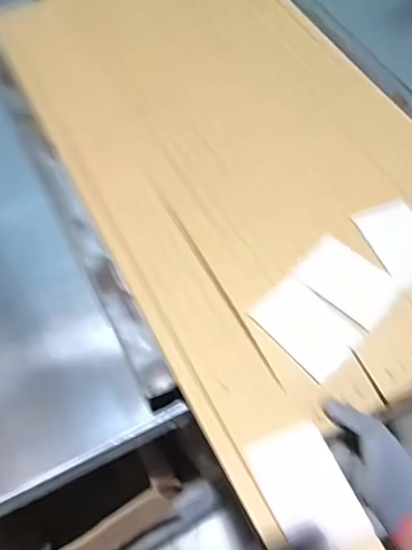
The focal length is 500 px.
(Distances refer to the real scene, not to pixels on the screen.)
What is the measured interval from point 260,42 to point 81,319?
500 mm

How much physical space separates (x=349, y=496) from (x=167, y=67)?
63.2cm

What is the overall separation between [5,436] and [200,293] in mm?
298

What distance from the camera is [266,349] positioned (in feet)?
1.831

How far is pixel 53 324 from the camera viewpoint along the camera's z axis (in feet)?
2.195

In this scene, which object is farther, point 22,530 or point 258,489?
point 22,530

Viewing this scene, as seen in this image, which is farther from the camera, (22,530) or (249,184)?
(22,530)

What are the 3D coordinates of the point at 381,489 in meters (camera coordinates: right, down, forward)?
(0.173, 0.211, 0.483)

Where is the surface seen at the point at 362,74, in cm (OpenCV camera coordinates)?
(23.0, -29.5, 75.9)

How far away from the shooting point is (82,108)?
722 mm

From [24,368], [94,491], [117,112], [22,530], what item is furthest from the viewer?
[94,491]

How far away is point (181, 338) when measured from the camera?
22.32 inches

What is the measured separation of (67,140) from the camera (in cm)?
70.4

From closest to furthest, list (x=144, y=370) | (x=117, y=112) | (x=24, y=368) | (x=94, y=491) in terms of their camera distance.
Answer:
(x=144, y=370) → (x=24, y=368) → (x=117, y=112) → (x=94, y=491)

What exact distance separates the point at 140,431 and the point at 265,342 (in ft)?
0.627

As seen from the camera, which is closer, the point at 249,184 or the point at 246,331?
the point at 246,331

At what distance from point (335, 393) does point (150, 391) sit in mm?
202

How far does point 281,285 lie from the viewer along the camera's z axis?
594mm

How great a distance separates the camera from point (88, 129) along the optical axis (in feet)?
2.324

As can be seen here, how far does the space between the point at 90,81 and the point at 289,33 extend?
12.38 inches

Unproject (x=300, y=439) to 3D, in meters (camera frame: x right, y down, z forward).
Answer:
(0.093, 0.164, 0.490)

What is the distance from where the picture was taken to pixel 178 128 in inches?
28.35

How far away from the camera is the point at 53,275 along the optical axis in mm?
696
